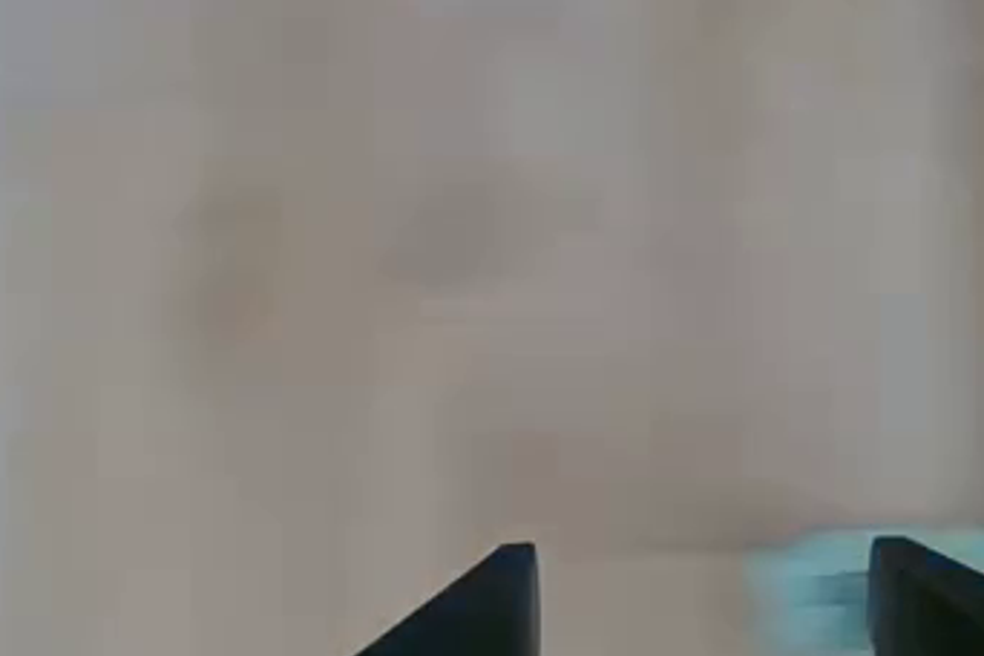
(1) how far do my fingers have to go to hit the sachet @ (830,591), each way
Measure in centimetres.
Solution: 3.9 centimetres right, 5.5 centimetres down and 8.7 centimetres forward.
